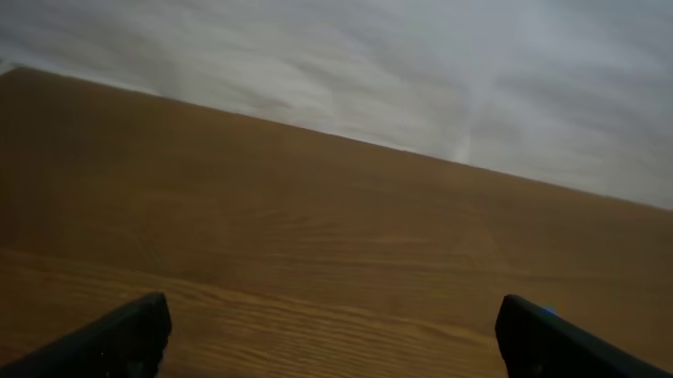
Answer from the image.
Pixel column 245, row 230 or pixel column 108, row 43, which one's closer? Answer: Pixel column 245, row 230
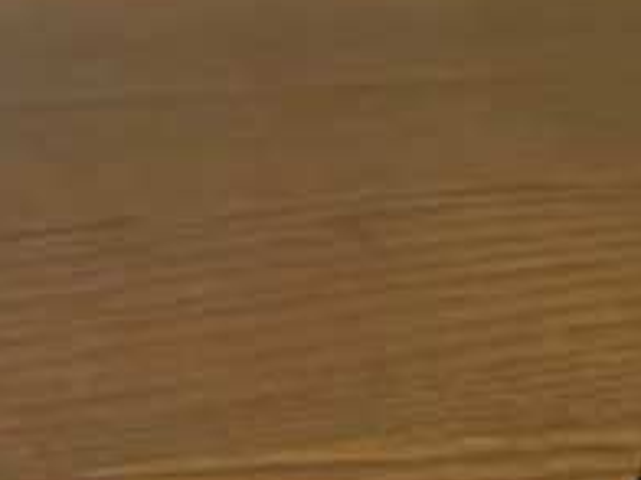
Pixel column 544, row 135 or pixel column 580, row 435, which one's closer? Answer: Pixel column 580, row 435
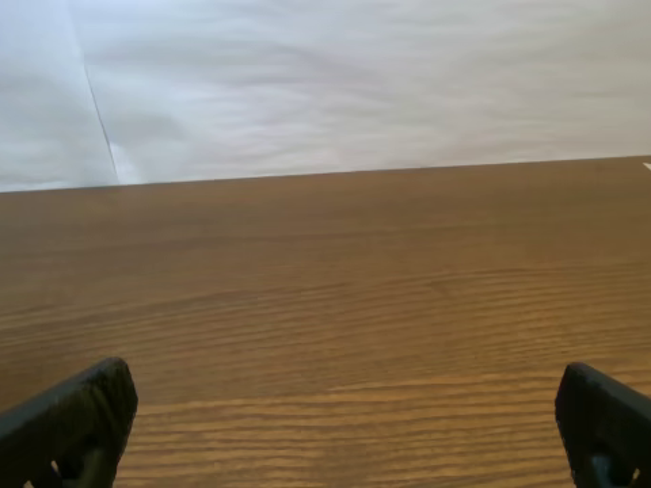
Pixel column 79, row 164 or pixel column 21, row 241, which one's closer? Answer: Pixel column 21, row 241
